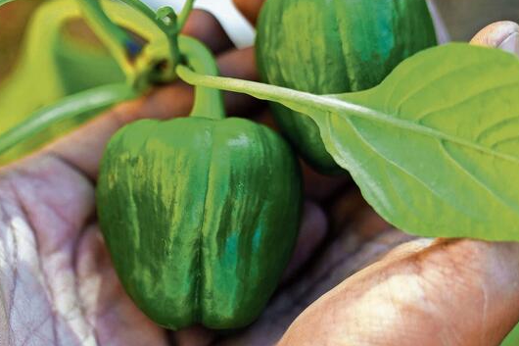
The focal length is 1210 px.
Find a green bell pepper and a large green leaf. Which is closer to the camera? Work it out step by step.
Green bell pepper: pixel (200, 212), depth ≈ 33.8 cm
Large green leaf: pixel (472, 150), depth ≈ 29.7 cm
Depths: 29.7 < 33.8
Closer: large green leaf
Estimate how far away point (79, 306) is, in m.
0.37
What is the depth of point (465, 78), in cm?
29.8
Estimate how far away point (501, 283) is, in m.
0.29
